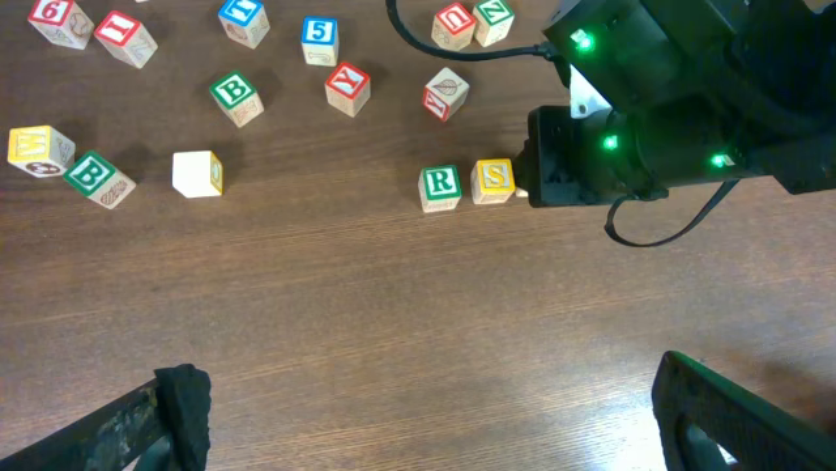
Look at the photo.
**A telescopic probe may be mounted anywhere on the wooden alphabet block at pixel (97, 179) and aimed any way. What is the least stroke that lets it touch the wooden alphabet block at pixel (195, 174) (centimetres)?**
4

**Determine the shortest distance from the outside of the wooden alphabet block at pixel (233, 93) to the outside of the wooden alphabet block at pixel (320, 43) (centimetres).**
6

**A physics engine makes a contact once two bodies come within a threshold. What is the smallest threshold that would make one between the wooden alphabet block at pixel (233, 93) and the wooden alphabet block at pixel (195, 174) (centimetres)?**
4

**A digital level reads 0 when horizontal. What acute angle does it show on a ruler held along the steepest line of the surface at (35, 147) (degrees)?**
4

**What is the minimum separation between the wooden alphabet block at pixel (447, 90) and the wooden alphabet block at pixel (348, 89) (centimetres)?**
5

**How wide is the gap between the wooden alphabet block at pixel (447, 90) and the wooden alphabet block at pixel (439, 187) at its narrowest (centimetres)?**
6

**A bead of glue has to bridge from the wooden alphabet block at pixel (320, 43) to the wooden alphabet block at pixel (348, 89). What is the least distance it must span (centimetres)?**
2

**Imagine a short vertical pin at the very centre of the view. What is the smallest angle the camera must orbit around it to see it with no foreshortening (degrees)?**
74

